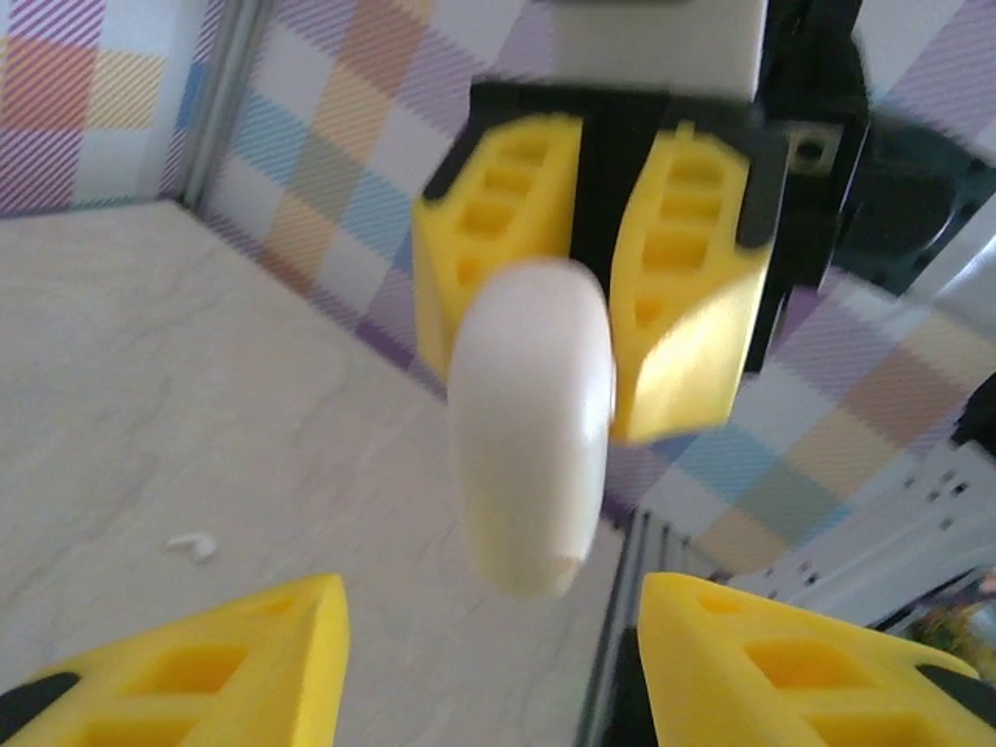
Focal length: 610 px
Jaw opening for the case?
A. 9 mm B. 20 mm
Answer:
B. 20 mm
how long is the case actually, not in the image
A. 47 mm B. 74 mm C. 116 mm
Answer:
A. 47 mm
Let me know the depth of the case.
A. 39 mm B. 71 mm
Answer:
B. 71 mm
Could you estimate how far the small blurred curl is from the camera?
A. 438 mm B. 895 mm
Answer:
A. 438 mm
